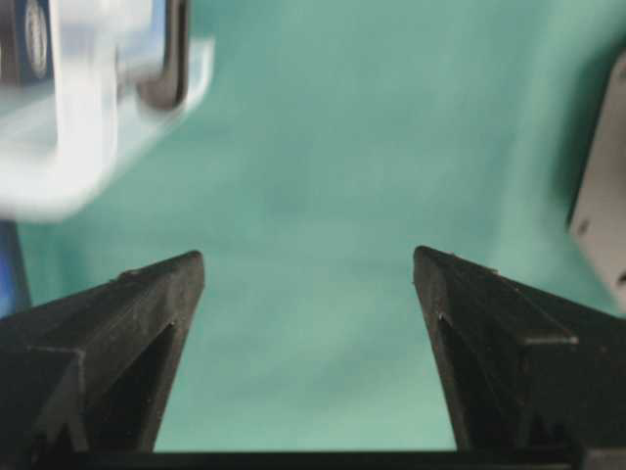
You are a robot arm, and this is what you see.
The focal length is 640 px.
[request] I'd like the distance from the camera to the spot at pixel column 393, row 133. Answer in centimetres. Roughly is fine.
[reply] The spot at pixel column 393, row 133 sits about 35 centimetres away.
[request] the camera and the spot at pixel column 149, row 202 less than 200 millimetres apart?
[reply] No
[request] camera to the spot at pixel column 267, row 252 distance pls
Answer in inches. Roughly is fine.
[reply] It's 15 inches away.
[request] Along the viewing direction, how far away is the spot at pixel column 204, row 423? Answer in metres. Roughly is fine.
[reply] 0.44 metres.
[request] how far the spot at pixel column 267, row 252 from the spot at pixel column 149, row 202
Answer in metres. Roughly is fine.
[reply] Somewhere around 0.08 metres.
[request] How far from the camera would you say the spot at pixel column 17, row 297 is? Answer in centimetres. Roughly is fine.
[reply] Looks like 40 centimetres.
